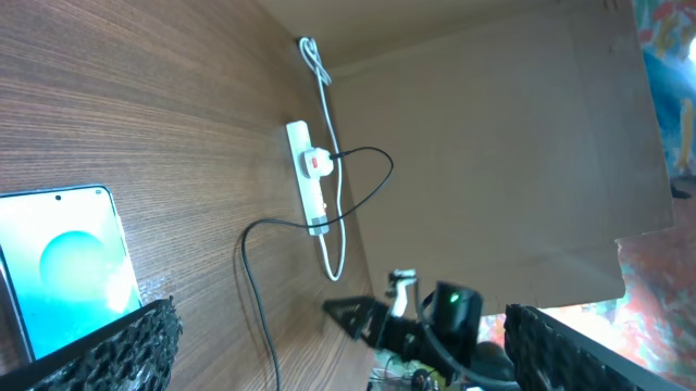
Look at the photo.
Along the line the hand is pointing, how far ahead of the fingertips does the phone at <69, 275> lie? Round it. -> 9 centimetres
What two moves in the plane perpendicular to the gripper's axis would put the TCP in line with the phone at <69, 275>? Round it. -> Left 16 centimetres and down 6 centimetres
